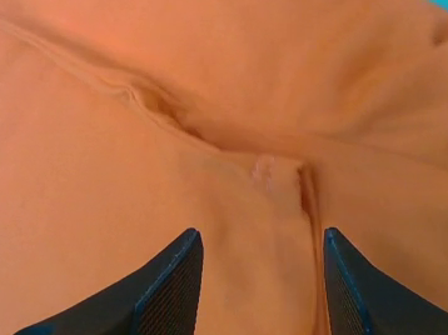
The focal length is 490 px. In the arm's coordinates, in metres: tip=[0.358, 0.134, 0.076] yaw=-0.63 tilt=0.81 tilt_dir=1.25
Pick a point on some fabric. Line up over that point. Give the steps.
Fabric: at (122, 63)
Where the gripper would land: (304, 210)
Error right in the image ≈ -0.085 m
Error up in the image ≈ 0.063 m
Image right, in the arm's axes = (cos(yaw), sin(yaw)) = (cos(-0.63), sin(-0.63)) = (0.808, -0.589)
Image up, in the arm's axes = (-sin(yaw), cos(yaw)) = (0.589, 0.808)
Move = error right × image right + error up × image up = -0.085 × (0.808, -0.589) + 0.063 × (0.589, 0.808) = (-0.032, 0.101) m
Goal = tip + move = (0.358, 0.134) + (-0.032, 0.101) = (0.326, 0.235) m
Distance to move = √((-0.032)² + 0.101²) = 0.106 m
Lined up already (within 0.02 m)? 0.106 ≥ 0.02, so no
